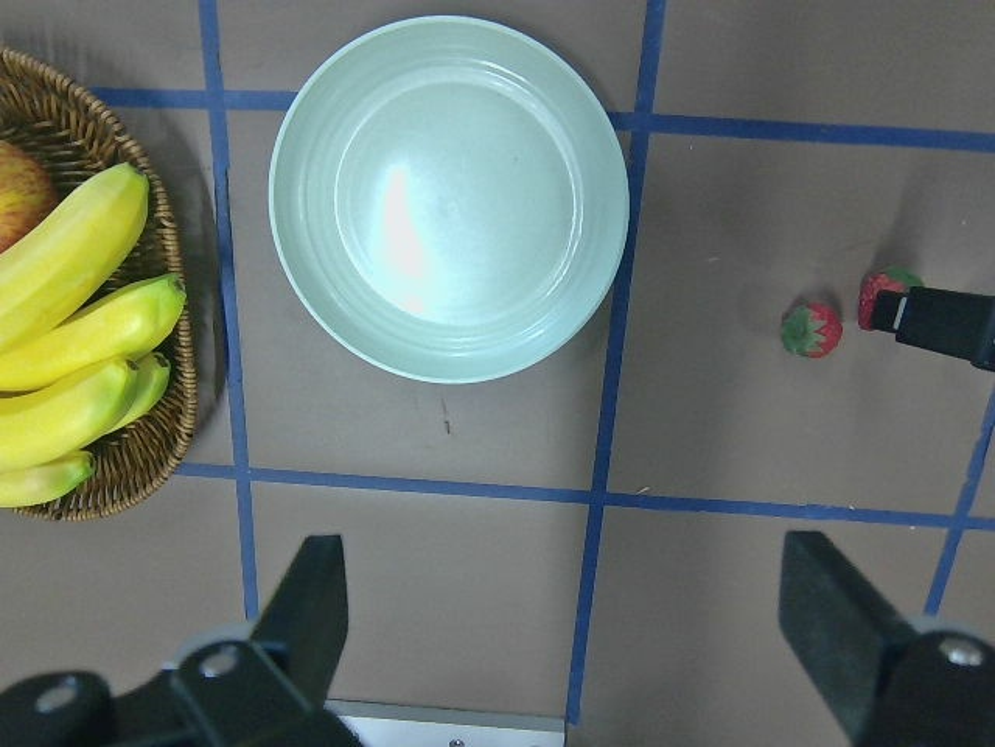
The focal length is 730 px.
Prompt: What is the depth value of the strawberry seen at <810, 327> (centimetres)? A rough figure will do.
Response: 41

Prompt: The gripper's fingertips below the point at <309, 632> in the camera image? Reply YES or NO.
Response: NO.

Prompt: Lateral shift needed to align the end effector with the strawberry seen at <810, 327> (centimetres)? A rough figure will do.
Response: right 15

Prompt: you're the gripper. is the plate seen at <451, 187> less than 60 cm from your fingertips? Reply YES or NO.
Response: YES.

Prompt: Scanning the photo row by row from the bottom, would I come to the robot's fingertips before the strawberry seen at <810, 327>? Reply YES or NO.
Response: YES.

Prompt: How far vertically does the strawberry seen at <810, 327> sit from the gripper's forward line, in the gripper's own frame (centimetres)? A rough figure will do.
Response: up 1

